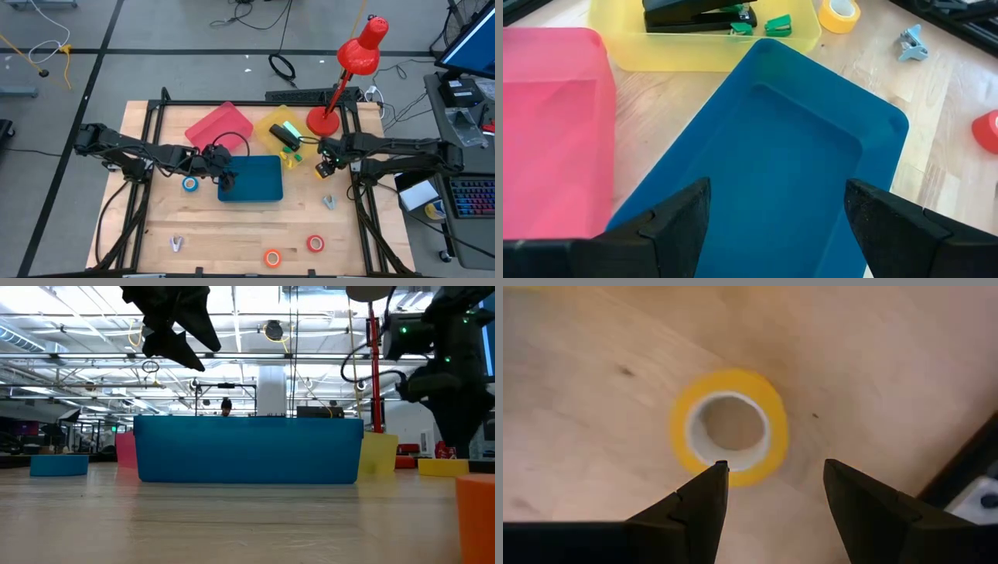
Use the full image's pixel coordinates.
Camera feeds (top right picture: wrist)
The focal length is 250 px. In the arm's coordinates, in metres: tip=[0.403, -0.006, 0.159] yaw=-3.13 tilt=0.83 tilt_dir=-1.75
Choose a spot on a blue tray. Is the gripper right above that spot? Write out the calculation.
Blue tray: at (797, 154)
Spot straight below the gripper: (730, 230)
Gap right in the picture ≈ 0.075 m
Gap up in the picture ≈ 0.086 m
Picture right, in the arm's axes = (cos(yaw), sin(yaw)) = (cos(-3.13), sin(-3.13)) = (-1.000, -0.012)
Picture up, in the arm's axes = (-sin(yaw), cos(yaw)) = (0.012, -1.000)
Move = gap right · picture right + gap up · picture up = 0.075 · (-1.000, -0.012) + 0.086 · (0.012, -1.000) = (-0.074, -0.087) m
Goal = tip + move = (0.403, -0.006) + (-0.074, -0.087) = (0.329, -0.093) m
Length of the move = √((-0.074)² + (-0.087)²) = 0.114 m
Lined up (within 0.02 m)? 0.114 ≥ 0.02, so no
